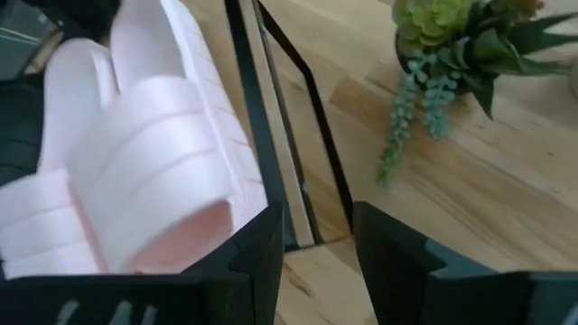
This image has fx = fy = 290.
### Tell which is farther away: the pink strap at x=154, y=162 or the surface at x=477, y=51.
The surface at x=477, y=51.

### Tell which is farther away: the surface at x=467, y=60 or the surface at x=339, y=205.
The surface at x=339, y=205.

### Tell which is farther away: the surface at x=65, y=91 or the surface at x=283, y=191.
The surface at x=65, y=91.

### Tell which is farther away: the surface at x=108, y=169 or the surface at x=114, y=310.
The surface at x=108, y=169.

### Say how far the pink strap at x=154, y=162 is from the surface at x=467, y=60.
About 23.0 centimetres.

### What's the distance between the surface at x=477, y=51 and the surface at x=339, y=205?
About 19.2 centimetres.

